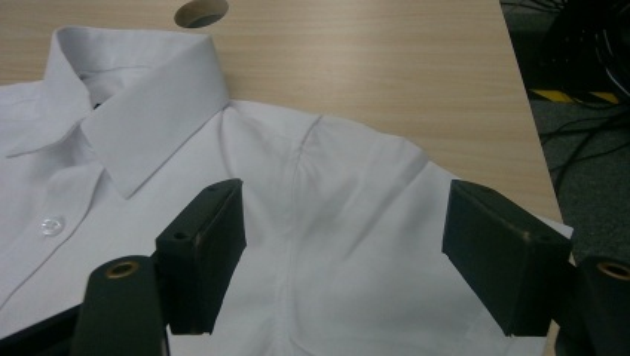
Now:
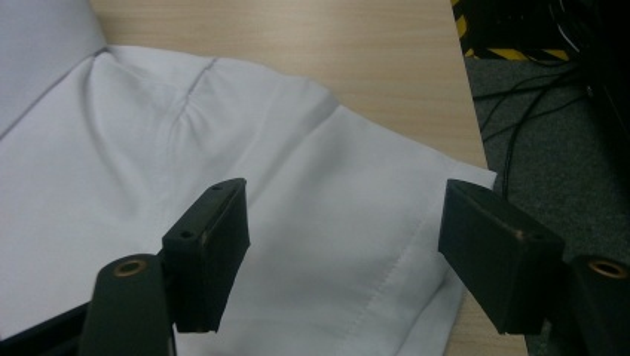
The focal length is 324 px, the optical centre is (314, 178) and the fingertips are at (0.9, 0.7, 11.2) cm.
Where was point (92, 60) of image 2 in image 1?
[222, 113]
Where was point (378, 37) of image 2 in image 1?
[458, 102]
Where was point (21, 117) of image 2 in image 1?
[171, 158]
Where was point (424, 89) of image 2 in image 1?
[501, 149]
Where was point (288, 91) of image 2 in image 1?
[386, 147]
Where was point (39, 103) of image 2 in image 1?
[184, 147]
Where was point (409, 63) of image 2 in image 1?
[486, 125]
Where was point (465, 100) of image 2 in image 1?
[539, 159]
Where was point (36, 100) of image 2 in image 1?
[182, 144]
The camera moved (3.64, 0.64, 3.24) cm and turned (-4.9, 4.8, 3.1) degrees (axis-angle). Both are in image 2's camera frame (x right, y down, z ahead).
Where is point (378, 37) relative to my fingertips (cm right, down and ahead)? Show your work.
In image 1: (458, 102)
Lens distortion: small
Without the rotation = (458, 102) rotated by (4.9, -4.8, -3.1) degrees = (425, 68)
Shift in x = 425 - 378 = 47 px
Pixels from centre = 425 - 314 = 111 px
Depth = (focal length × move right - pixels from centre × move ahead) / shift = (324 × 3.64 - 111 × 3.24) / 47 = (1179.36 - 359.64) / 47 = 819.72 / 47 = 17.4 cm
Right of the camera = (x - centre x) × depth / focal length = (378 - 314) × 17.4 / 324 = 3.4 cm
Down from the camera = (y - centre y) × depth / focal length = (37 - 178) × 17.4 / 324 = -7.6 cm
From the fingertips = (right, down, depth) - fingertips = (3.4, -7.6, 17.4) - (0.9, 0.7, 11.2) = (2.5, -8.3, 6.2) cm
Between the fingers? no
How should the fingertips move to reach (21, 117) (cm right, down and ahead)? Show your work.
In image 1: (171, 158)
Lens distortion: small
Without the rotation = (171, 158) rotated by (4.9, -4.8, -3.1) degrees = (134, 137)
Shift in x = 134 - 21 = 113 px
Pixels from centre = 134 - 314 = -180 px
Depth = (focal length × move right - pixels from centre × move ahead) / shift = (324 × 3.64 - (-180) × 3.24) / 113 = (1179.36 - (-583.2)) / 113 = 1762.56 / 113 = 15.6 cm
Right of the camera = (x - centre x) × depth / focal length = (21 - 314) × 15.6 / 324 = -14.1 cm
Down from the camera = (y - centre y) × depth / focal length = (117 - 178) × 15.6 / 324 = -2.9 cm
From the fingertips = (right, down, depth) - fingertips = (-14.1, -2.9, 15.6) - (0.9, 0.7, 11.2) = (-15.0, -3.6, 4.4) cm
Between the fingers? no
